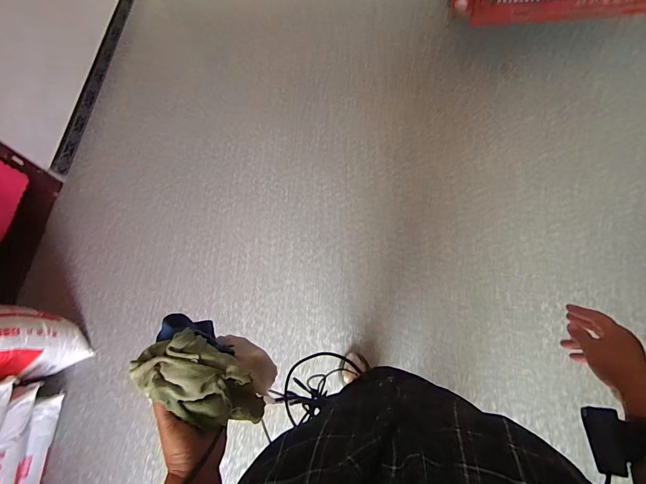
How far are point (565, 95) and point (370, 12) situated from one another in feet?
4.013

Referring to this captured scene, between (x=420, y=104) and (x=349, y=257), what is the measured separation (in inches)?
34.04

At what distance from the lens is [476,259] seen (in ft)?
4.573

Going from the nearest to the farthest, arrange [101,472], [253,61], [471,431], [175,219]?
[471,431] → [101,472] → [175,219] → [253,61]

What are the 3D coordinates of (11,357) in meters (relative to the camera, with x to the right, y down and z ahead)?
(-1.172, 0.435, 1.315)

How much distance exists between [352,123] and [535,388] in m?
1.407

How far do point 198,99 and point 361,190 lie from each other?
48.35 inches

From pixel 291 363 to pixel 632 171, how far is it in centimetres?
156.2

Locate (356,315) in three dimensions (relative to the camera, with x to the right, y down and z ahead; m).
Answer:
(0.133, 0.297, 1.411)

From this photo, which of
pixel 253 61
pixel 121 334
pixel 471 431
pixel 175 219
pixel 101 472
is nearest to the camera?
pixel 471 431

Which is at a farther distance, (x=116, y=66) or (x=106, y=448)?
(x=116, y=66)

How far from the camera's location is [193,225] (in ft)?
5.766

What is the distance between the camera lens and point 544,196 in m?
1.439

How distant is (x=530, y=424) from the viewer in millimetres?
1166

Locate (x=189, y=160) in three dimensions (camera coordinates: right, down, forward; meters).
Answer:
(-0.739, -0.449, 1.934)

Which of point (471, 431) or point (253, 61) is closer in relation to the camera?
point (471, 431)

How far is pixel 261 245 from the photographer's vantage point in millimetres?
1636

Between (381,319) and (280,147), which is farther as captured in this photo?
(280,147)

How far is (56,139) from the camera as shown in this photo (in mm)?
2025

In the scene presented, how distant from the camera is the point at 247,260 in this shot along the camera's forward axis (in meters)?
1.623

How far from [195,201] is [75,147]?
3.021 ft

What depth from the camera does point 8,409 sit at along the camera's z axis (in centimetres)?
125.5

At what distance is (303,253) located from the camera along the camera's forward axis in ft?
5.149
